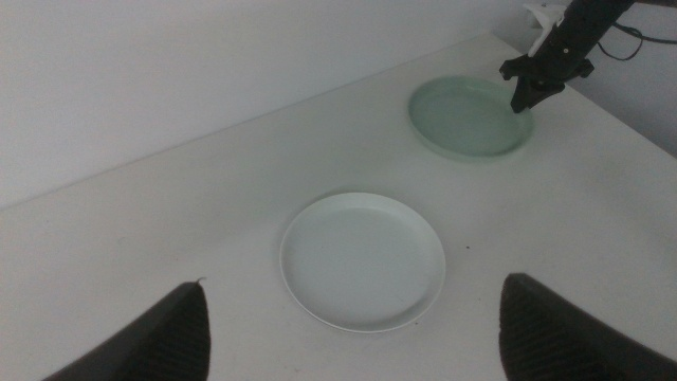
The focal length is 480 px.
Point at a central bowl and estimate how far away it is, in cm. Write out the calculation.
Pixel: (361, 259)
Opposite edges: (280, 262), (444, 262)
Apparent span = 444 − 280 = 164 px
Physical span ≈ 18.8 cm
Depth = focal length × physical span / apparent span = 480 × 18.8 / 164 = 55.0 cm
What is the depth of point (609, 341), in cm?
8.3
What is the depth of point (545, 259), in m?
0.567
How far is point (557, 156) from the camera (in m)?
0.680
